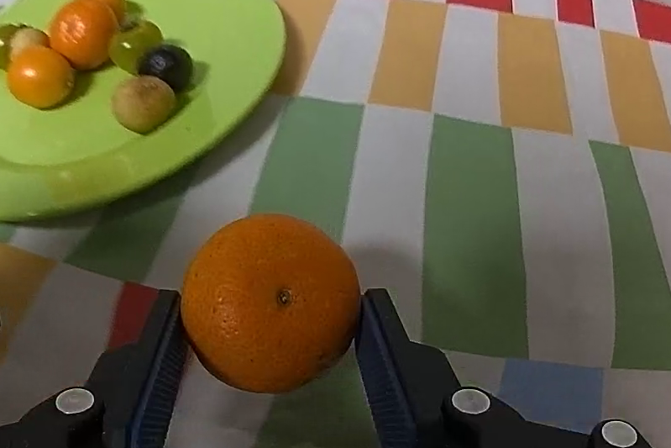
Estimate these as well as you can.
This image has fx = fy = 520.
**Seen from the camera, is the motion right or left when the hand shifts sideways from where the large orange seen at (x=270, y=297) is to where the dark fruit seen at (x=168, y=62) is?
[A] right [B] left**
B

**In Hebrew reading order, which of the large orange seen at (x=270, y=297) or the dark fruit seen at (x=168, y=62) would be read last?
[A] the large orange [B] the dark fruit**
B

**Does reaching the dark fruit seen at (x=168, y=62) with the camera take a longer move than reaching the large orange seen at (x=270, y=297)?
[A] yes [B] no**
A

